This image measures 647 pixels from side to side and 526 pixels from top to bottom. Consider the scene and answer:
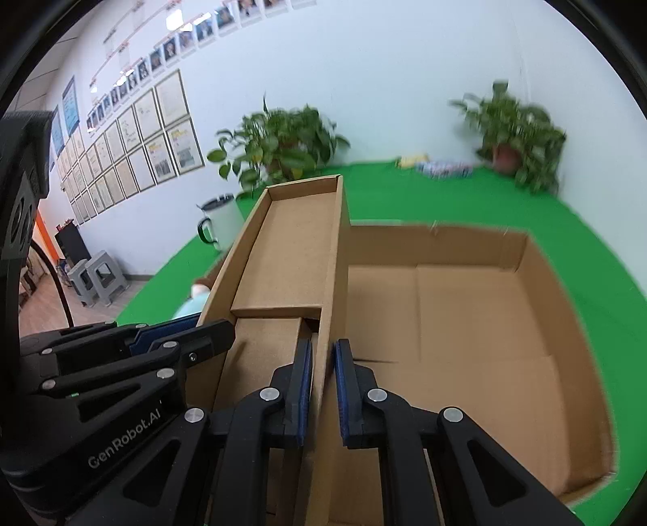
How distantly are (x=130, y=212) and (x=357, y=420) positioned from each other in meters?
3.048

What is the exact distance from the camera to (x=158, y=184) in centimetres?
176.1

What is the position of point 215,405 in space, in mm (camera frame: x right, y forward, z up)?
(-65, 127, -74)

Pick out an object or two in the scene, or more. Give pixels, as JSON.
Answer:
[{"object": "large cardboard box", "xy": [566, 324]}]

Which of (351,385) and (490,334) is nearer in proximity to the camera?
(351,385)

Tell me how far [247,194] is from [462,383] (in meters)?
1.062

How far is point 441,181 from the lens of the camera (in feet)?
2.565

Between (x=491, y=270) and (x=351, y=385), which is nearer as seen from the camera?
(x=351, y=385)

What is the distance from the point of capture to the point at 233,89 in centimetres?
108.0

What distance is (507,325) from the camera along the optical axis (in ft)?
0.906

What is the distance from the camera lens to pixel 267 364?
141 mm

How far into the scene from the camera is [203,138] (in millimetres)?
1352

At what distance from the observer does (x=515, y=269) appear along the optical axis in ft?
1.117

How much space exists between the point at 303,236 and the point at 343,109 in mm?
1150

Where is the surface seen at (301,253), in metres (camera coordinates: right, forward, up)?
(-0.016, 0.185, 0.021)

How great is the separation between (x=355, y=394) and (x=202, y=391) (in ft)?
0.311

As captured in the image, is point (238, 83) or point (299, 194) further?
point (238, 83)

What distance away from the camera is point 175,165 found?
1.596 meters
